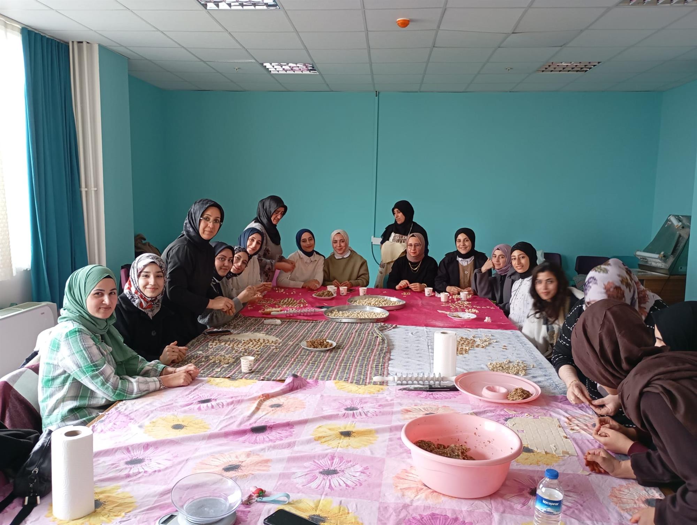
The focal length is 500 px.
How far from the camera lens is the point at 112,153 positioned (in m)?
4.78

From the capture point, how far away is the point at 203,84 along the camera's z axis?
6113 mm

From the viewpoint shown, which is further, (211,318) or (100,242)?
(100,242)

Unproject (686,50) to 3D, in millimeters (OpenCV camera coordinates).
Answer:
(2929, -1835, 4355)

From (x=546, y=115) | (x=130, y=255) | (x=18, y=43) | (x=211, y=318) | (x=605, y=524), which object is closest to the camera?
(x=605, y=524)

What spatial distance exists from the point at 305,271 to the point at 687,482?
362 centimetres

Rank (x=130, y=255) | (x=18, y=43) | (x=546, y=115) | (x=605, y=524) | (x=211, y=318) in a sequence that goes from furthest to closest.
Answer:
(x=546, y=115) > (x=130, y=255) > (x=18, y=43) > (x=211, y=318) > (x=605, y=524)

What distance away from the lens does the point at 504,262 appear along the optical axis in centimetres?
424

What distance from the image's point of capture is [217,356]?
2271 mm

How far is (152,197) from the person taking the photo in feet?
20.7

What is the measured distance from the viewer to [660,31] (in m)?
3.88

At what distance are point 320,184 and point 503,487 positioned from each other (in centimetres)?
561

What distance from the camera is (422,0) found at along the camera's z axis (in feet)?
11.0

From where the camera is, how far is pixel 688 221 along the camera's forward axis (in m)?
5.35

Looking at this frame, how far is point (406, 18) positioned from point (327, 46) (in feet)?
3.25

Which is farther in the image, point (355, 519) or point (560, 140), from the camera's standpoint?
point (560, 140)

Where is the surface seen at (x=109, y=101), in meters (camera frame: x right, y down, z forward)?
(-2.24, -1.51, 4.72)

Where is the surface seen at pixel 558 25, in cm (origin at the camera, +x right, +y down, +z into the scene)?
(158, -178, 379)

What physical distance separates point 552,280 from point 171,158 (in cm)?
534

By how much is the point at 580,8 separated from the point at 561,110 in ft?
9.65

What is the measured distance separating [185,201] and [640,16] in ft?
17.5

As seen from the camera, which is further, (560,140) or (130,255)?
(560,140)

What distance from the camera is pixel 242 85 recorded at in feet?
20.2
